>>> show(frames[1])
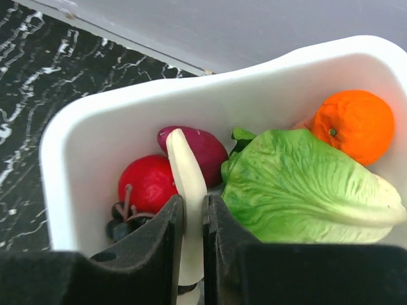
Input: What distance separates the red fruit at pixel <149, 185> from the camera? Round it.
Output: 28 centimeters
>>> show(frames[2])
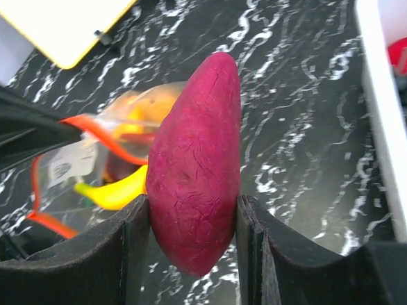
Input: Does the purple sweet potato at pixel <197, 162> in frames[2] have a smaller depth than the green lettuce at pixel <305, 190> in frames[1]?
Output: Yes
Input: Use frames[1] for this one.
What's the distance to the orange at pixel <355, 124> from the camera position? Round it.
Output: 26 centimeters
